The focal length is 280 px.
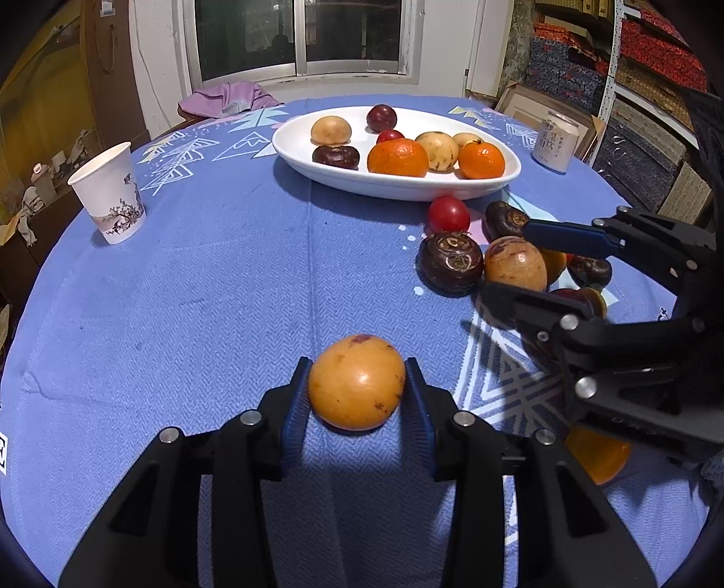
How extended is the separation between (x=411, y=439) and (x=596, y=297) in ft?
0.473

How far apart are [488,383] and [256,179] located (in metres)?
0.263

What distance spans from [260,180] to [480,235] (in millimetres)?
207

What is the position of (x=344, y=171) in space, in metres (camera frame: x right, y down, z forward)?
(-0.009, -0.086, 0.174)

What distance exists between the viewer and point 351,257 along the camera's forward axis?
0.176 meters

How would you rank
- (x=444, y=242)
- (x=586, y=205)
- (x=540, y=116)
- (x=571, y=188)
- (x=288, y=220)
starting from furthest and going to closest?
(x=540, y=116) > (x=571, y=188) > (x=586, y=205) > (x=288, y=220) > (x=444, y=242)

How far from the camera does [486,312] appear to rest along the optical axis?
0.152 m

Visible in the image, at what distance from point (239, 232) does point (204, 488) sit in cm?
17.1

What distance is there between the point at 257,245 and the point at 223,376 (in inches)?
3.82

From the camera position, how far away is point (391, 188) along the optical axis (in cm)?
18.0

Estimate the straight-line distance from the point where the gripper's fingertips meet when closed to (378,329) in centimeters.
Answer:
2.5

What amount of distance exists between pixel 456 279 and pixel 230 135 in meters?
0.407

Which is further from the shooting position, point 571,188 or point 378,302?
point 571,188

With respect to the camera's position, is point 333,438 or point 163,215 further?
point 163,215

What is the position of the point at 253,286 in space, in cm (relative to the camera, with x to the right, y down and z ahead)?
(-6.3, -0.7, 15.9)

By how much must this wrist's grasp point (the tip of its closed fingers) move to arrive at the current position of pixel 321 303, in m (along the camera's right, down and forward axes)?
(-0.020, -0.032, 0.022)

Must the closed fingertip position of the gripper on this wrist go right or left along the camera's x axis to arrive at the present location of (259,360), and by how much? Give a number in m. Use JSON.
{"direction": "left", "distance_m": 0.048}

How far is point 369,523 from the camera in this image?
0.083 metres

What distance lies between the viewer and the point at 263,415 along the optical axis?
77mm

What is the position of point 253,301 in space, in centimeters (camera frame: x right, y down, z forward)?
(-6.0, 0.2, 15.2)

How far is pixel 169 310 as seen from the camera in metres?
0.146

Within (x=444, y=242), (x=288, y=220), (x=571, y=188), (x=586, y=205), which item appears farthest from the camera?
(x=571, y=188)

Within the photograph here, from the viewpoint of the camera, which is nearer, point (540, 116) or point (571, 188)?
point (571, 188)

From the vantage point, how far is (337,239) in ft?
0.610

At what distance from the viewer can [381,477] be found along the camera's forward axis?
9.7cm

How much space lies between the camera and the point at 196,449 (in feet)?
0.213

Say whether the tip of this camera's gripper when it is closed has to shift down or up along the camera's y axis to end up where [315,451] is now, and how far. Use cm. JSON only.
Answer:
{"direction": "down", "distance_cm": 2.9}
